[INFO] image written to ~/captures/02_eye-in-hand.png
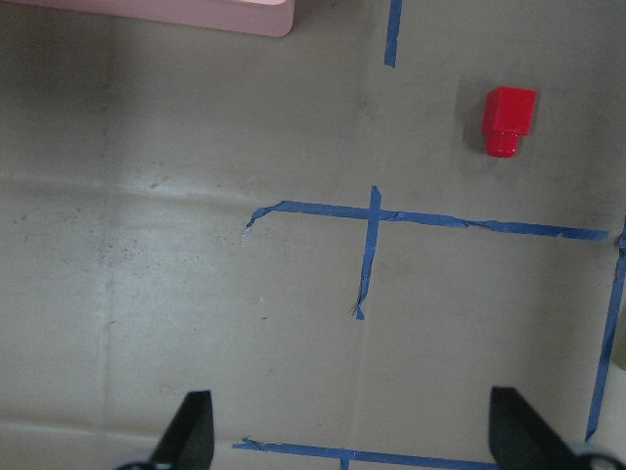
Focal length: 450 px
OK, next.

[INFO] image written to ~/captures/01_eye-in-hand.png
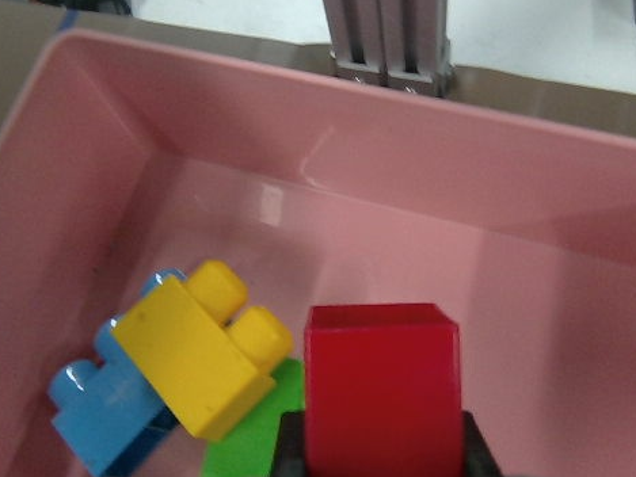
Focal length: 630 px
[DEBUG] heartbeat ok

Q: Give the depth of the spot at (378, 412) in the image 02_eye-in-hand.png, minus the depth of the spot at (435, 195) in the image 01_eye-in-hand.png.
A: 123 mm.
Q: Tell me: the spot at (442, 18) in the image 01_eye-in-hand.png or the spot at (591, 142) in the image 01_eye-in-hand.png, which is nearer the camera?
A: The spot at (591, 142) in the image 01_eye-in-hand.png.
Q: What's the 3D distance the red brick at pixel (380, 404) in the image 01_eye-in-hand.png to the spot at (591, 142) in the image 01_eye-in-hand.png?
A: 167 mm.
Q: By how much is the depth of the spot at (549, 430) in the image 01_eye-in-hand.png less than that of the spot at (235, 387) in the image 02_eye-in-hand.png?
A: 147 mm.
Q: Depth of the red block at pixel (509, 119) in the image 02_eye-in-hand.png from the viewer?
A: 384 mm.
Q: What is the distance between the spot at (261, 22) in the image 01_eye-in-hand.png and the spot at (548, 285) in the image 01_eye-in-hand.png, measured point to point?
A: 309 mm.
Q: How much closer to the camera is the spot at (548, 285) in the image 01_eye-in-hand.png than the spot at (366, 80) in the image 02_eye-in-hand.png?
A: 89 mm.
